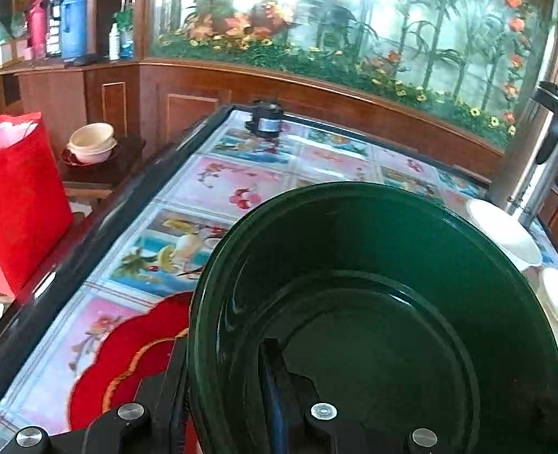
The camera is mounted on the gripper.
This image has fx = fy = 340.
[INFO] distance from camera to the surface at 272,389: 8.6 cm.
[INFO] the surface at 369,7 camera range: 110.5 cm.
[INFO] the surface at 371,250 compared to the surface at 310,450, nearer: The surface at 310,450.
[INFO] the surface at 115,71 depth from viewpoint: 118.3 cm.
